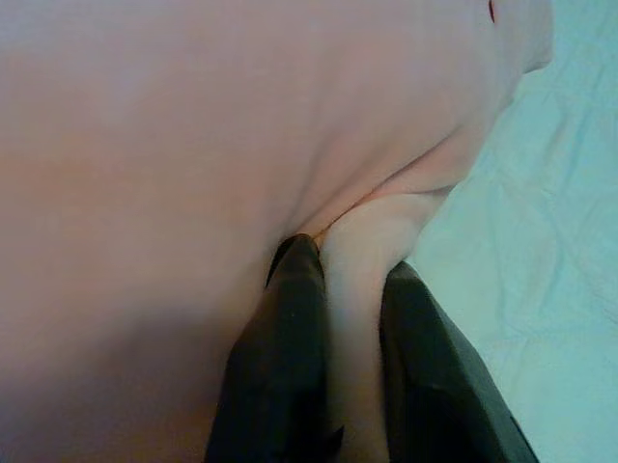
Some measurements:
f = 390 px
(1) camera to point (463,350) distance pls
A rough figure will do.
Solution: roughly 0.06 metres
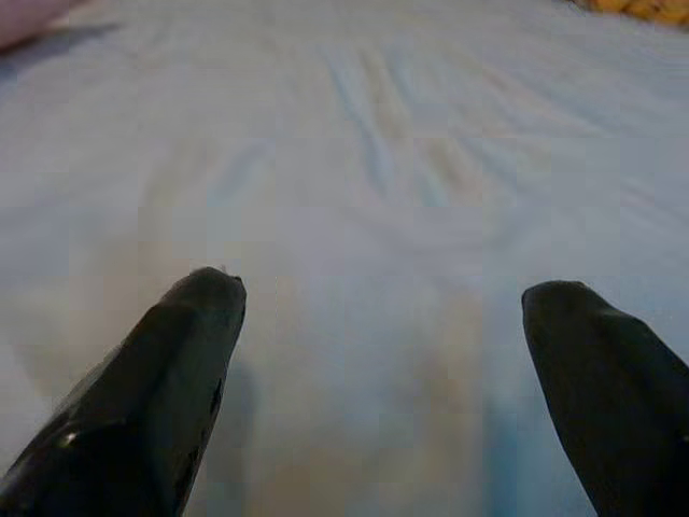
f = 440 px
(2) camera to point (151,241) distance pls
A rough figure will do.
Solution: roughly 0.15 metres
